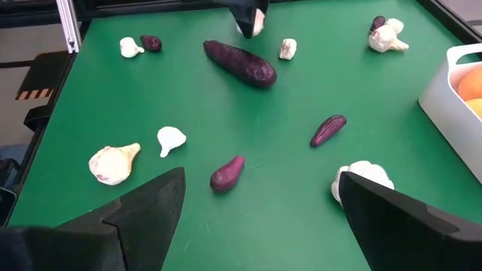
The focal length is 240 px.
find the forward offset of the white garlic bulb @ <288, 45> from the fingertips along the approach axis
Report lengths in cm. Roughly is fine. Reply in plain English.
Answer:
Projected onto the approach axis, the distance from the fingertips to the white garlic bulb @ <288, 45> comes to 35 centimeters.
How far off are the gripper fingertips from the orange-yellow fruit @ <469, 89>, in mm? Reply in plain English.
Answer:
The gap from the gripper tips to the orange-yellow fruit @ <469, 89> is around 392 millimeters.
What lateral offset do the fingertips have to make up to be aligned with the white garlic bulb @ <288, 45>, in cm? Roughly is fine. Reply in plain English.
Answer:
The lateral move that lines the hand up with the white garlic bulb @ <288, 45> is 7 centimeters to the right.
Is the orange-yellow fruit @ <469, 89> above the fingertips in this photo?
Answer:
Yes.
